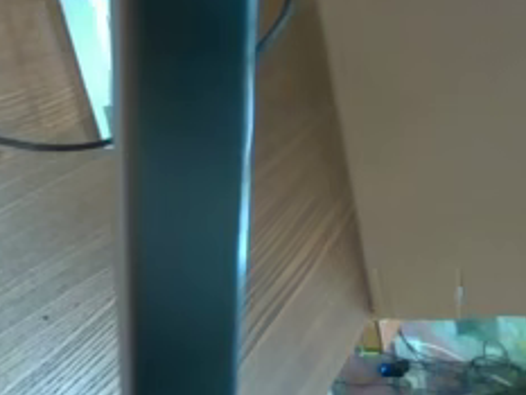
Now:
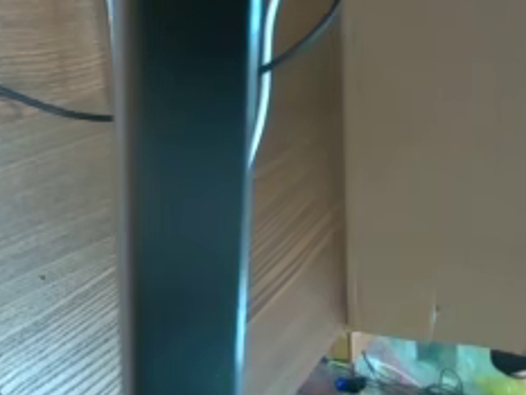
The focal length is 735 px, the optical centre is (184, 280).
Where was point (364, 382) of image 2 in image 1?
[407, 365]
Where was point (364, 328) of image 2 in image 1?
[391, 314]
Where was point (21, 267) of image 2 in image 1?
[21, 312]
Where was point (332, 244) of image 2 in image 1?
[344, 236]
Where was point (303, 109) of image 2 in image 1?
[292, 106]
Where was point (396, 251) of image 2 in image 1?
[410, 233]
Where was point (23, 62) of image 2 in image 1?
out of view
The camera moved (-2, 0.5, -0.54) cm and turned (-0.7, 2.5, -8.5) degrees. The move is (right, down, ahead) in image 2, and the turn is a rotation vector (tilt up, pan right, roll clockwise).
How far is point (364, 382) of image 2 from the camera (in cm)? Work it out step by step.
Same point in image 1: (407, 365)
Lens distortion: small
Without the rotation = (407, 365) rotated by (0.7, -2.5, 8.5) degrees = (358, 384)
Disparity in x = 358 − 364 = -6 px, too small to triangulate
Depth ≈ 254.6 cm
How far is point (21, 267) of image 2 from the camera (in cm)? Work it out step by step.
Same point in image 1: (21, 312)
Lens distortion: small
Without the rotation = (21, 312) rotated by (0.7, -2.5, 8.5) degrees = (-15, 276)
Disparity in x = -15 − 21 = -36 px
Pixels from centre = -15 − 184 = -199 px
Depth = (focal length × move right − pixels from centre × move ahead) ÷ disparity = (735 × (-2) − (-199) × (-0.54)) ÷ (-36) = (-1470 − 107.46) ÷ (-36) = -1577.46 ÷ (-36) = 43.8 cm
